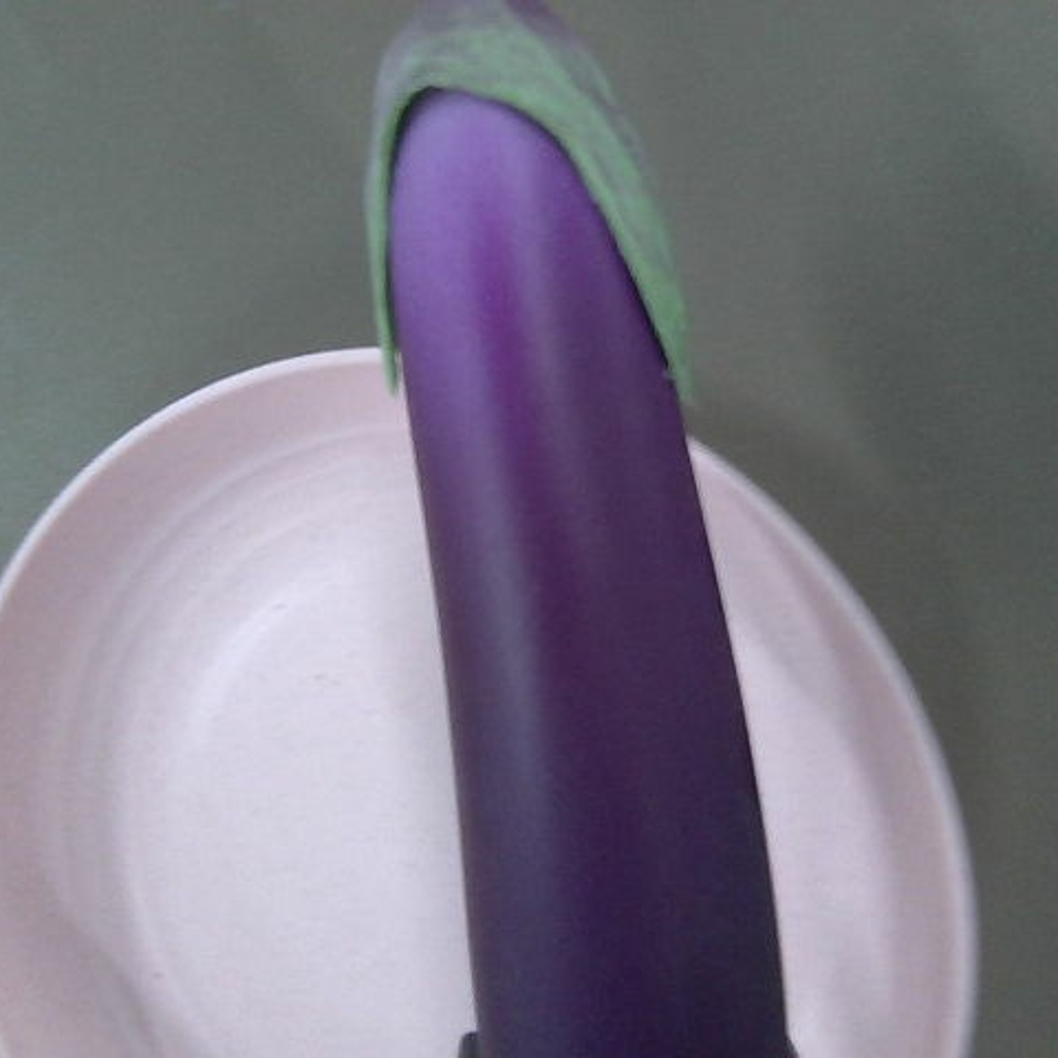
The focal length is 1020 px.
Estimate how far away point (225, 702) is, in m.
0.235
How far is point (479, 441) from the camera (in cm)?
9.7
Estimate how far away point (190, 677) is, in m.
0.235
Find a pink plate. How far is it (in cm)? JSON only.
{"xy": [181, 772], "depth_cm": 23.7}
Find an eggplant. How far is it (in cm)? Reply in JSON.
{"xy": [576, 728], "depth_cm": 9.1}
